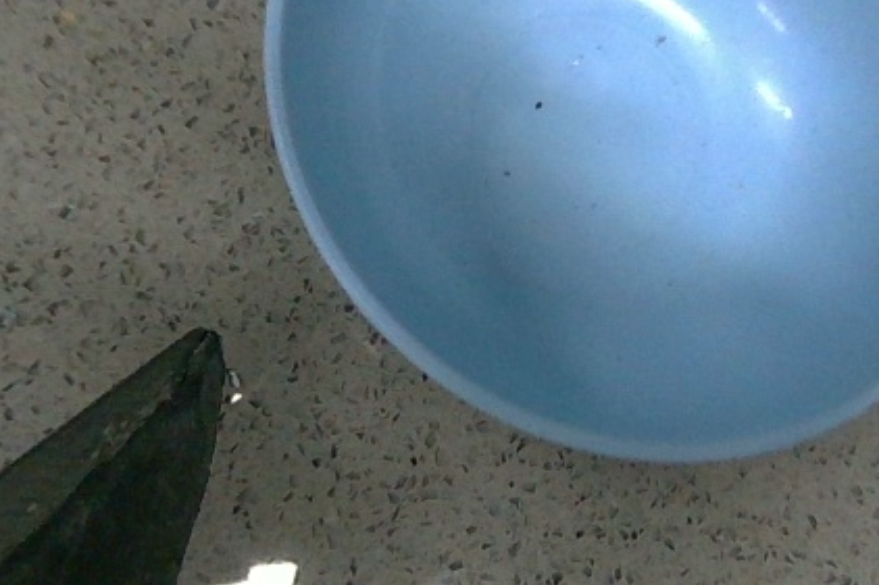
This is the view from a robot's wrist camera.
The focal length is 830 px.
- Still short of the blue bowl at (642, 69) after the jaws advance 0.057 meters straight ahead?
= yes
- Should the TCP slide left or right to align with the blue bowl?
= right
